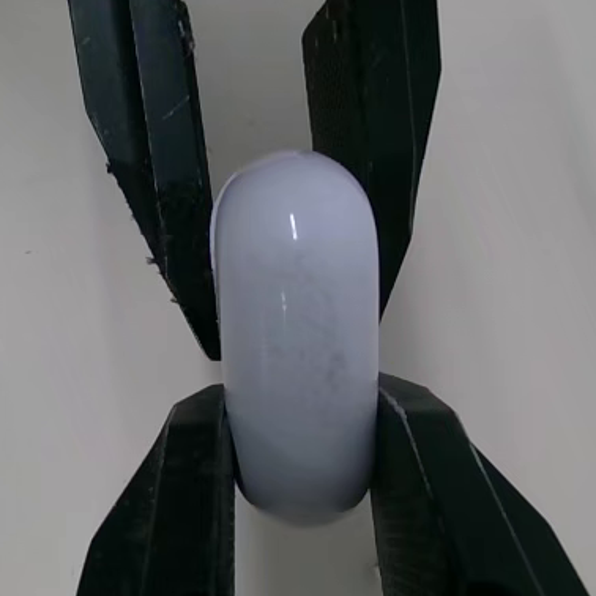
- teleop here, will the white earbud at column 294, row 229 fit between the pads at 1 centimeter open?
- no
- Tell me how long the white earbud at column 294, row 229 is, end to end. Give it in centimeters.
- Approximately 4.9 centimeters.
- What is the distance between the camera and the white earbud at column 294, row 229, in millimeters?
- The depth is 74 millimeters.
